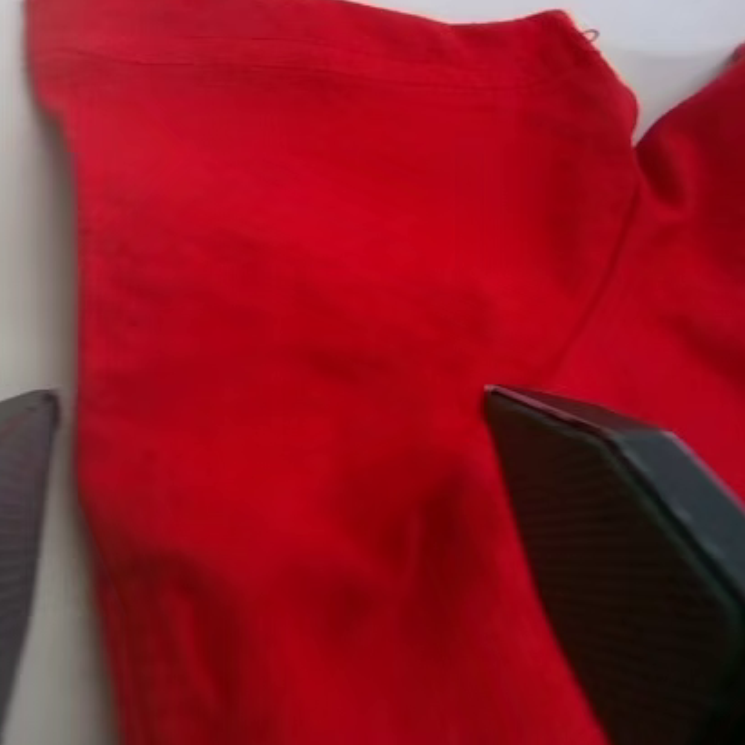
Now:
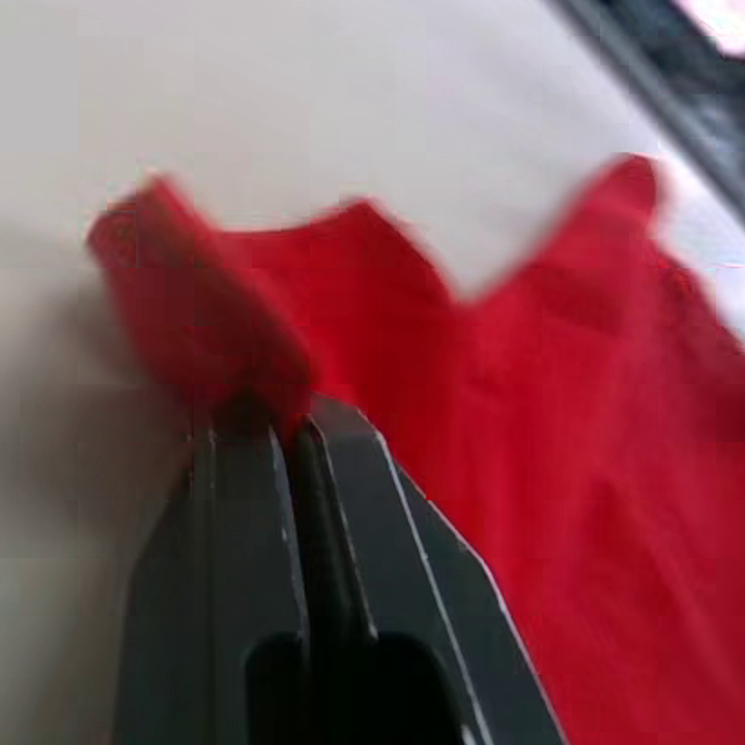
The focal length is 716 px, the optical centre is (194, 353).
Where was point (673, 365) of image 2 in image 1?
out of view
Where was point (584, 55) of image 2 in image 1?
out of view
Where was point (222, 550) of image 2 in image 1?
on the gripper
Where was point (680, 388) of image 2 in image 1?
out of view
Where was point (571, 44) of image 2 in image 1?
out of view
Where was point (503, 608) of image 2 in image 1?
on the gripper
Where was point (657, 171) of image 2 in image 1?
out of view
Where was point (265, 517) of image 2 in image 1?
on the gripper
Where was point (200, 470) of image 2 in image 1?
on the gripper
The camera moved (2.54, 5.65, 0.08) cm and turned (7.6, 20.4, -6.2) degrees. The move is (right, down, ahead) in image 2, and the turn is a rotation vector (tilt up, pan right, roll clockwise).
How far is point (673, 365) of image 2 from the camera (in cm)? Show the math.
Same point in image 1: out of view, so can't triangulate
Depth by eye ≈ 18.6 cm
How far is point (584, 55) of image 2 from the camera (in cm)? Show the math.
Same point in image 1: out of view, so can't triangulate
Depth by eye ≈ 38.2 cm
